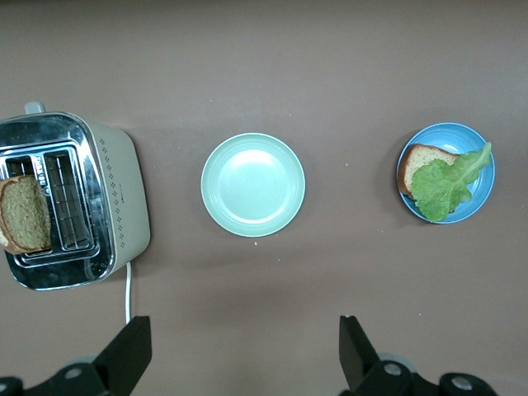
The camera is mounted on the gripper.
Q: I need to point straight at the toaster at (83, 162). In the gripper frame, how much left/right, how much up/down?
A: left by 0.243 metres / up by 0.091 metres
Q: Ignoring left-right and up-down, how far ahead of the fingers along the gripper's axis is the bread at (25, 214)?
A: around 0.266 metres
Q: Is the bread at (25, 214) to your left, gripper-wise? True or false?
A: true
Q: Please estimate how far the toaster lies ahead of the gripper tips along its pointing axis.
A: around 0.284 metres
